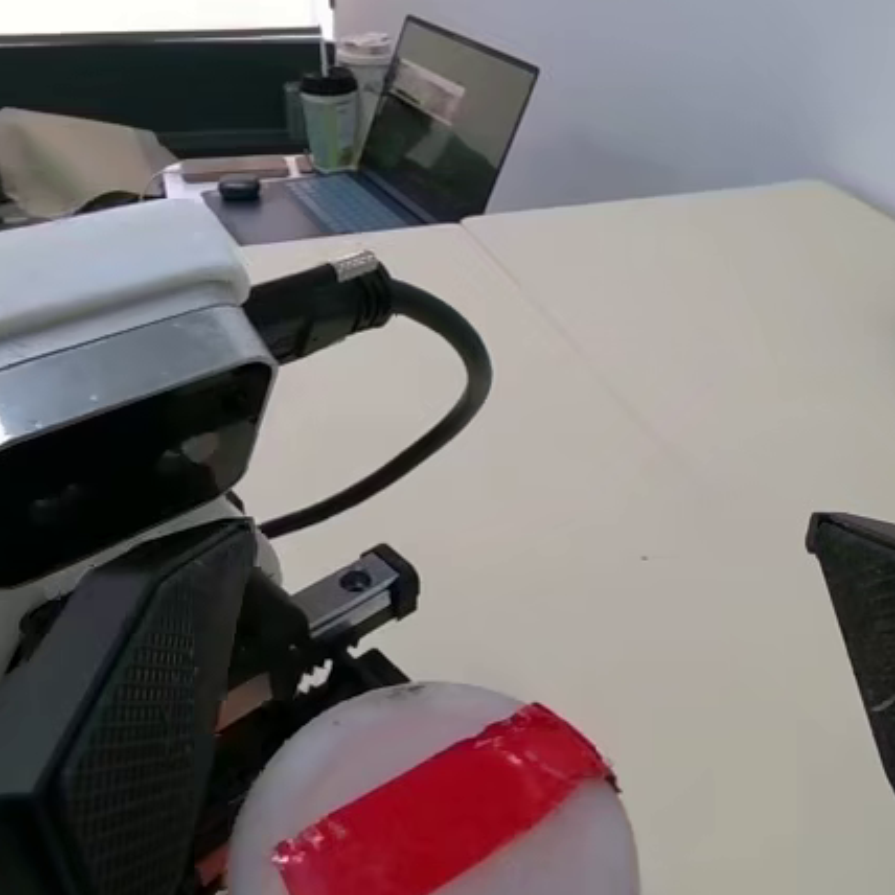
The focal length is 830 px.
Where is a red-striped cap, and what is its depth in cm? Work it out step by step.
Location: (431, 845)
Endpoints: (408, 772), (468, 871)
Size in pixels = sqrt((468 - 408)^2 + (871 - 772)^2) = 116 px
Physical size: about 1.3 cm
Depth = focal length * physical size / size in pixels = 830 * 1.3 / 116 = 9.3 cm
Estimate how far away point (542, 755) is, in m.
0.10
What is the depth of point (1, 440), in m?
0.09
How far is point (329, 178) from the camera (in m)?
1.08
